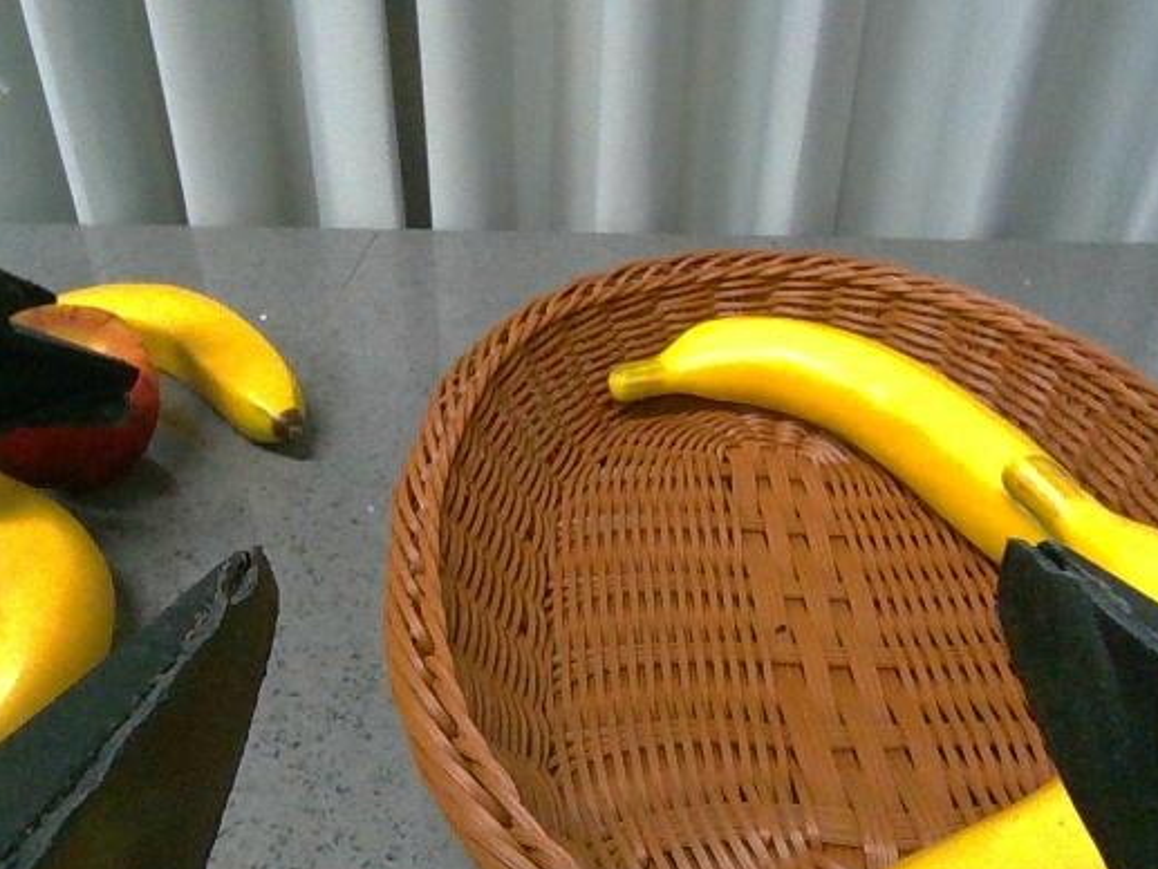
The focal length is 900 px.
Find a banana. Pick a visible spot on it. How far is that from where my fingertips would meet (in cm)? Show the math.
Where the fingertips would meet: at (606, 567), depth ≈ 10.0 cm
Banana: at (200, 339), depth ≈ 41.3 cm
Ahead = object depth - fingertip depth = 41.3 - 10.0 = 31.3 cm
Right of the fingertips ≈ -16.4 cm
Down from the fingertips ≈ -3.5 cm
Total distance = √(ahead² + right² + down²) = √(31.3² + (-16.4)² + (-3.5)²) = 35.5 cm
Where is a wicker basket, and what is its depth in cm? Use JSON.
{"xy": [697, 657], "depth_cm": 27.9}
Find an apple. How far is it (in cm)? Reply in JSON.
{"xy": [75, 458], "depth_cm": 35.0}
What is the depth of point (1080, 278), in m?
0.559
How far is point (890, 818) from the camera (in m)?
0.232
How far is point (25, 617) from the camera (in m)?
0.257
